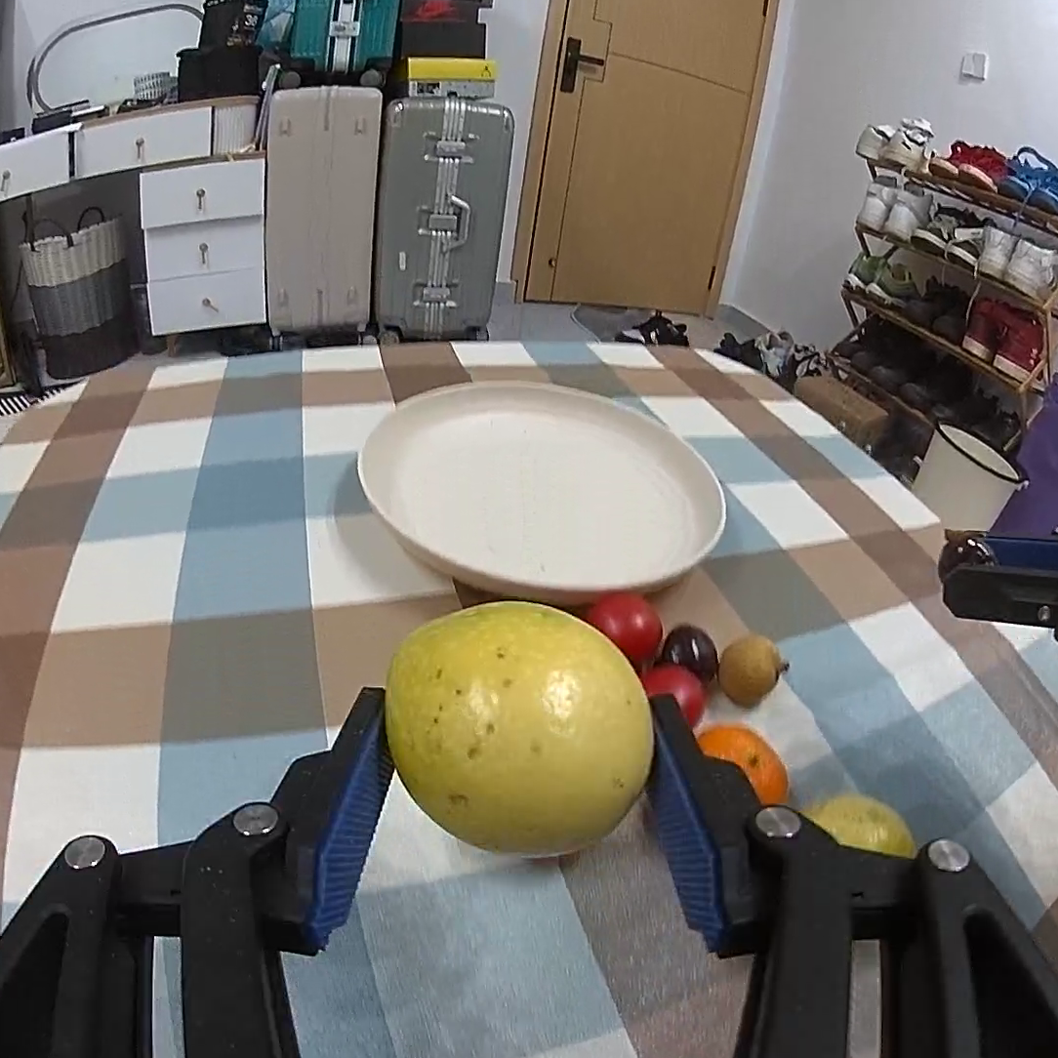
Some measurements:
If a fog effect that thickens with distance were added to this image, which of the pale yellow round fruit at (866, 824) or the large yellow-green fruit at (519, 722) would look more washed out?
the pale yellow round fruit
Trimming the picture from its left side, which would disappear sooner: the pale yellow round fruit at (866, 824) or the large yellow-green fruit at (519, 722)?
the large yellow-green fruit
From the camera's view, which side of the large yellow-green fruit at (519, 722) should I push, right or left, to slide it toward the pale yellow round fruit at (866, 824)?
left
In a depth map coloured red for near and blue for far, would the pale yellow round fruit at (866, 824) be redder than the large yellow-green fruit at (519, 722)?
no
